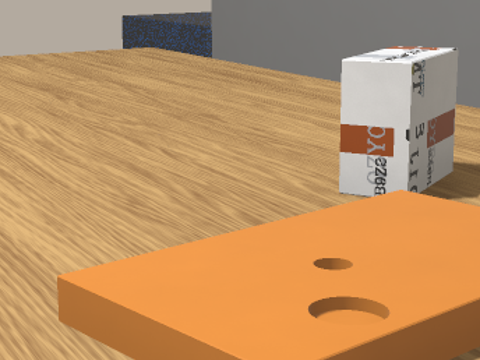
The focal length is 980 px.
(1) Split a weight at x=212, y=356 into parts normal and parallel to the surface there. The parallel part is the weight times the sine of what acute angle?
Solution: 90°
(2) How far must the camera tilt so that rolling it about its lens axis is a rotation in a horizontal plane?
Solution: 77°
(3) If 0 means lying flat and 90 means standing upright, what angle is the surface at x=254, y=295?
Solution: 0°
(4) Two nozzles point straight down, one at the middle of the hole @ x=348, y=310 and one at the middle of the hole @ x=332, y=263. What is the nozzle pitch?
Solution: 2.1 inches
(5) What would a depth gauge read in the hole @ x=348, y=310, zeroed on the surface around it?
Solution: 0.2 inches
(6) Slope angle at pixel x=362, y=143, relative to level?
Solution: 90°
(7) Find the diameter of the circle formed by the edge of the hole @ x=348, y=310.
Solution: 1.1 inches
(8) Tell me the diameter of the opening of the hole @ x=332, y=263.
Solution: 0.6 inches
